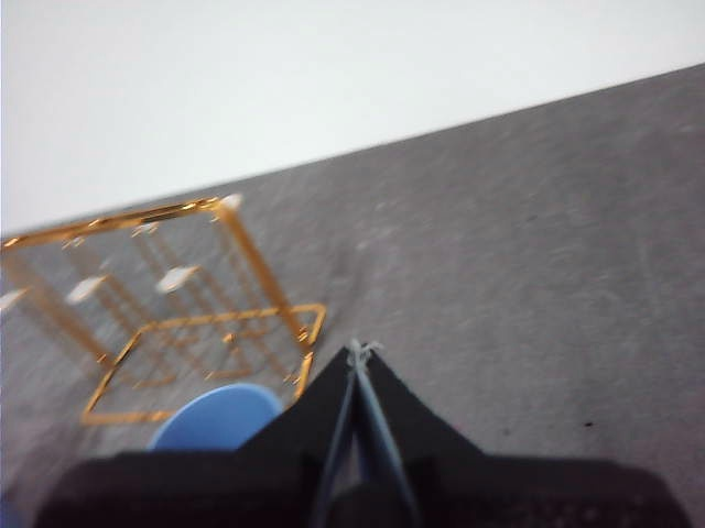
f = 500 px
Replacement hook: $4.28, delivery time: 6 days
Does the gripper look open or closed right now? The gripper looks closed, with its fingertips meeting.
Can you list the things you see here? Gold wire rack, blue rounded object, dark gripper, grey surface
What distance separates the point at (354, 189) from the camera, in centimeters? A rough figure will do. Leave out the unit. 68
What's the difference between how far the point at (448, 77) is and how far the point at (339, 488) is from the camera, in centimeters? A rough figure will do. Leave out the unit. 62
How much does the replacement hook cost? $4.28
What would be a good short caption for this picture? Gripper near a gold wire rack
The point at (196, 224) or the point at (405, 449), farther from camera? point at (196, 224)
Figure out whether the point at (308, 160) or the rack at (266, 276) is nearer the camera. rack at (266, 276)
